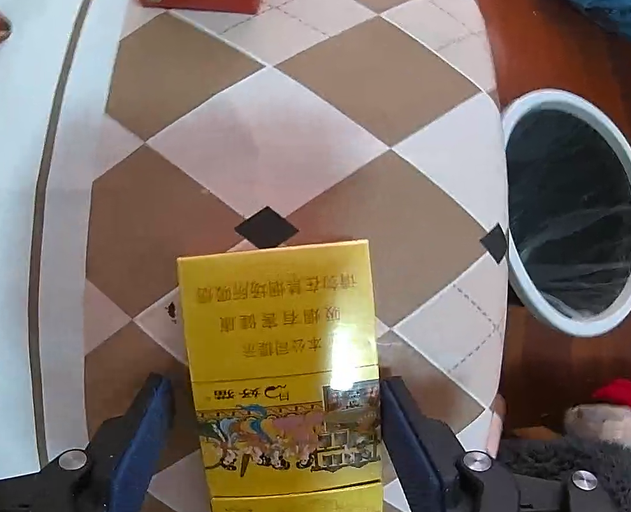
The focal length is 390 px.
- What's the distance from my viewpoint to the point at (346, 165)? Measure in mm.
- 111mm
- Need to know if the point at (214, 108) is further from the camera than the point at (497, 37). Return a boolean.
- False
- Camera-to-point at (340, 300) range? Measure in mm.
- 104mm
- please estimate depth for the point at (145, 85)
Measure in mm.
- 107mm
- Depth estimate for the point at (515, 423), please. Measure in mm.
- 563mm
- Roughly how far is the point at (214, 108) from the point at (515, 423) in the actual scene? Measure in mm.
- 672mm
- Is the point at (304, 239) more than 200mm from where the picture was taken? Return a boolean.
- False
